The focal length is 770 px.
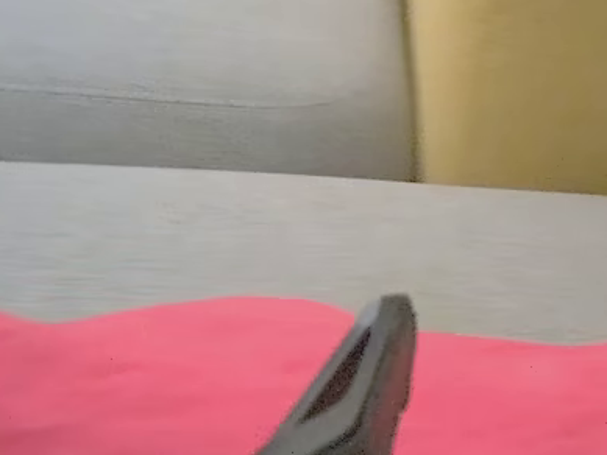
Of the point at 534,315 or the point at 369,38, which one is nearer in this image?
the point at 534,315

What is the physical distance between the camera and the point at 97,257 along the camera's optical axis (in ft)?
1.09

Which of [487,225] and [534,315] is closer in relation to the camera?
[534,315]

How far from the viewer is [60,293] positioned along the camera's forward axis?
31.6cm

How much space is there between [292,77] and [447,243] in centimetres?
24.0

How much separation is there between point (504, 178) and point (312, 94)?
5.76 inches

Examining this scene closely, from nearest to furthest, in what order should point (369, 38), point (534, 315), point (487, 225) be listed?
point (534, 315)
point (487, 225)
point (369, 38)

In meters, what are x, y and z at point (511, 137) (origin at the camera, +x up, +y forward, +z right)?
(0.054, 0.463, 0.124)

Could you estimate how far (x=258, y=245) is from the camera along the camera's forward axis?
0.34 metres

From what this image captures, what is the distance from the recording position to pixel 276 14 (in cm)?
59.8

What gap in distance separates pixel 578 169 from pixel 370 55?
19.4 cm

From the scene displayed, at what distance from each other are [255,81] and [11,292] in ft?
0.87

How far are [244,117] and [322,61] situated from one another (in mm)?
73

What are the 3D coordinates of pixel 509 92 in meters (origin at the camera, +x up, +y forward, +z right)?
(0.079, 0.444, 0.118)

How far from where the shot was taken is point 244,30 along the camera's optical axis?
0.58 metres

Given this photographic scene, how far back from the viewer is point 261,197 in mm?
373

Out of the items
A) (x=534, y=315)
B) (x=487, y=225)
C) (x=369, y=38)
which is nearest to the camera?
(x=534, y=315)

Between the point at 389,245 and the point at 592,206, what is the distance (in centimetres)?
11.9

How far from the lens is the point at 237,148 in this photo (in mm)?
539

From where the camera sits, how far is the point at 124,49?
1.799 ft

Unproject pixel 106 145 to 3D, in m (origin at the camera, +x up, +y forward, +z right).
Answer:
(0.051, 0.534, -0.115)

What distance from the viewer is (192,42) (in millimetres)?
558
